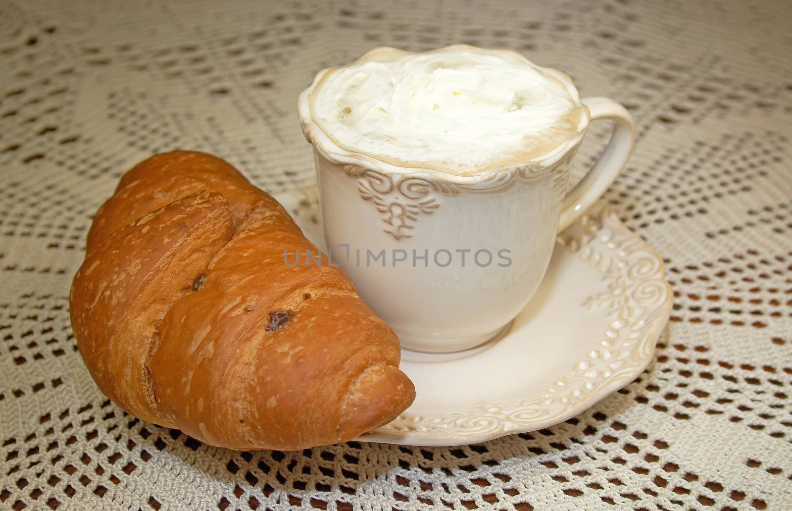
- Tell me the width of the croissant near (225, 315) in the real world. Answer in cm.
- approximately 7.5 centimeters
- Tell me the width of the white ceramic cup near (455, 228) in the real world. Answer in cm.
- approximately 9.8 centimeters
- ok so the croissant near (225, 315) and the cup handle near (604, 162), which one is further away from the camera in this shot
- the cup handle
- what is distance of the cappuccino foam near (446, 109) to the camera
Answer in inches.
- approximately 14.8 inches
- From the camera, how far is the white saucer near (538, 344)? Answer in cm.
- approximately 42.0 centimeters
